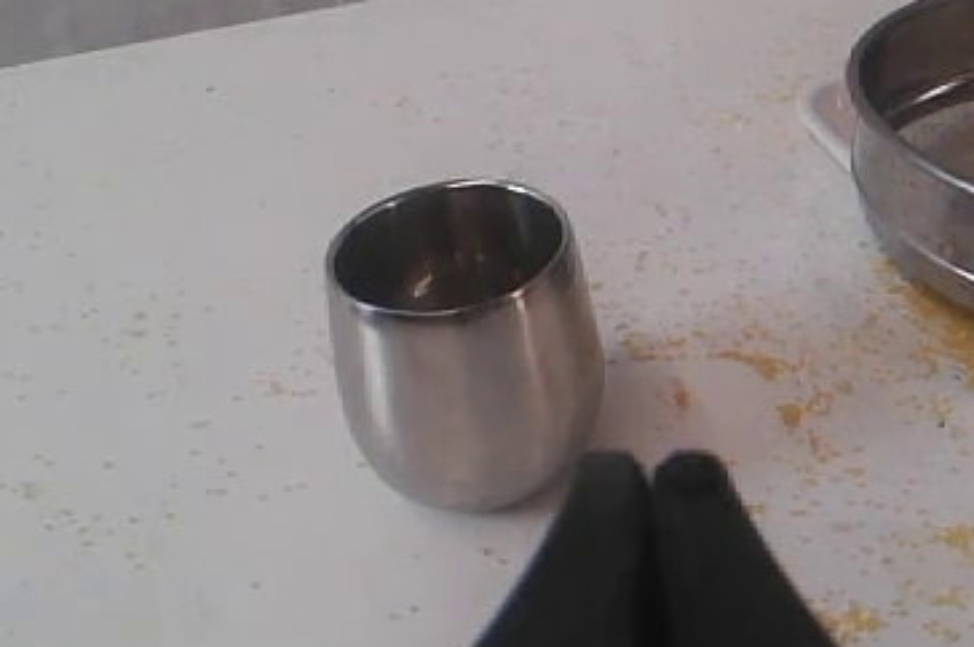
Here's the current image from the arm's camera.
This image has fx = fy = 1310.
Judging by the image, how wide do you think the small steel cup at <464, 335> is? Tell me briefly. -> Probably around 6.9 centimeters.
